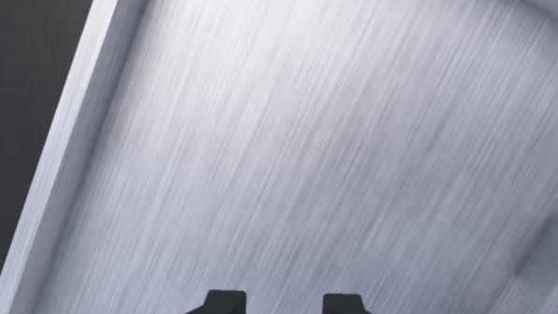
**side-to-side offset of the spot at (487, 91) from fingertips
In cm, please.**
right: 6.8 centimeters

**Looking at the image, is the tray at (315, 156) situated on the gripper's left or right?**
right

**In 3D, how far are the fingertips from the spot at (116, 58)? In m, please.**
around 0.092 meters

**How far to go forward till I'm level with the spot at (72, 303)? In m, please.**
around 0.040 meters

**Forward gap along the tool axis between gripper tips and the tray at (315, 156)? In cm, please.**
around 3.9 centimeters

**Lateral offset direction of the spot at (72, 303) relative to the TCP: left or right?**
left

